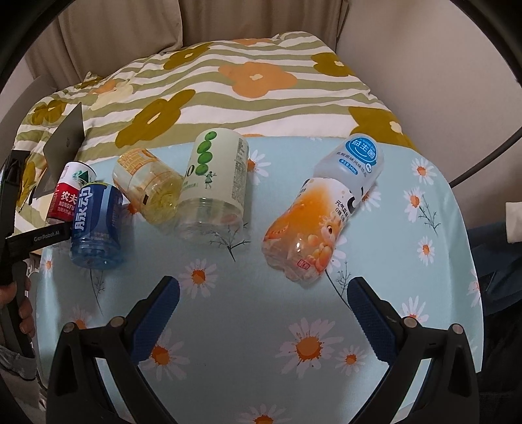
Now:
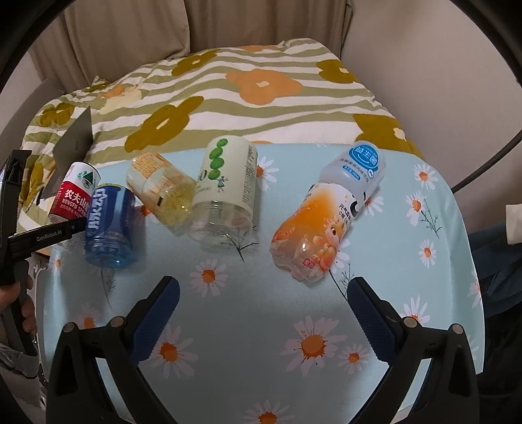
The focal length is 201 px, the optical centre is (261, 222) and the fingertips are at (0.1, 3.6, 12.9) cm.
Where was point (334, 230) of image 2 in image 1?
[330, 228]
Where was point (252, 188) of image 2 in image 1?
[242, 183]
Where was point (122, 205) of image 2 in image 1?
[108, 204]
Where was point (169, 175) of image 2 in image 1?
[156, 171]
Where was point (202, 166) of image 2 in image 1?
[190, 161]
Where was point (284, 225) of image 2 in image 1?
[276, 223]
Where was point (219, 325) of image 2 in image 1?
[211, 328]
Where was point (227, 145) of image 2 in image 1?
[216, 138]
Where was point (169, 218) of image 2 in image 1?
[156, 217]
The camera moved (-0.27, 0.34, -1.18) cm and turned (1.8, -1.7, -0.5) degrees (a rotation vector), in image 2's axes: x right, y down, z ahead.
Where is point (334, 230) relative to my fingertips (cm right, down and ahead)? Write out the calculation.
Same point in image 1: (330, 228)
Lens distortion: small
Without the rotation = (330, 228) rotated by (-1.8, 1.7, 0.5) degrees = (337, 235)
Shift in y = 235 - 230 = 5 px, too small to triangulate
Depth ≈ 16.7 cm
Right of the camera ≈ 6.3 cm
Down from the camera ≈ 0.7 cm
From the fingertips = (right, down, depth) - fingertips = (6.3, 0.7, 16.7) - (0.1, 3.6, 12.9) = (6.2, -2.9, 3.8) cm
Would closing now pinch that exact spot? no
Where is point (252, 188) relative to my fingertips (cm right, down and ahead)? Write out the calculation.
Same point in image 1: (242, 183)
Lens distortion: small
Without the rotation = (242, 183) rotated by (-1.8, 1.7, 0.5) degrees = (248, 189)
Shift in x = 248 - 252 = -4 px, too small to triangulate
Depth ≈ 19.9 cm
Right of the camera = (x - centre x) · depth / focal length = (252 - 261) · 19.9 / 201 = -0.9 cm
Down from the camera = (y - centre y) · depth / focal length = (188 - 222) · 19.9 / 201 = -3.4 cm
From the fingertips = (right, down, depth) - fingertips = (-0.9, -3.4, 19.9) - (0.1, 3.6, 12.9) = (-1.0, -7.0, 7.0) cm
Would closing now pinch that exact spot? no
